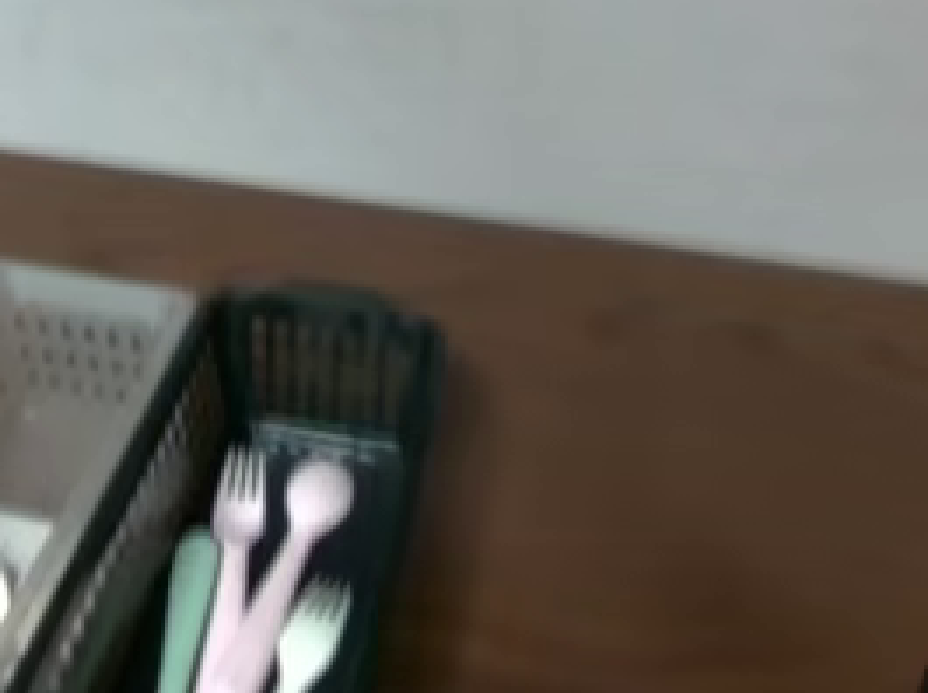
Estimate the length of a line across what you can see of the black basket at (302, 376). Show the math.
Actual size ≈ 13.8 cm
Edges: (83, 553), (376, 636)
Size in the image = sqrt((376 - 83)^2 + (636 - 553)^2) = 305 px
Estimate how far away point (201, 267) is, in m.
0.75
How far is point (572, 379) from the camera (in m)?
0.67
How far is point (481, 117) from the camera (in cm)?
73.2
